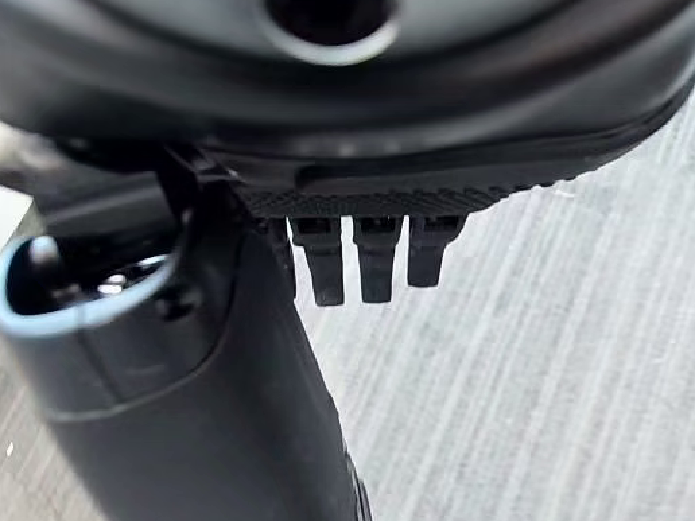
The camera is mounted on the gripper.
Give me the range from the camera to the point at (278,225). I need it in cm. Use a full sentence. The point at (278,225) is at a depth of 12.3 centimetres.
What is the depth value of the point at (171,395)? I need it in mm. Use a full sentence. From the viewpoint of this photo, the point at (171,395) is 56 millimetres away.
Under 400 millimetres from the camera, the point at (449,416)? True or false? false
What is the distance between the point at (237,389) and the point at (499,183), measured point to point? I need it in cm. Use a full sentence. As the crow flies, the point at (237,389) to the point at (499,183) is 5.6 centimetres.
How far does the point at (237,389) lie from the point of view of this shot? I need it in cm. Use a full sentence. Seen from the camera, the point at (237,389) lies at a depth of 6.1 centimetres.
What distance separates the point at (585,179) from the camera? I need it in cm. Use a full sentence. In camera coordinates, the point at (585,179) has a depth of 59.0 centimetres.
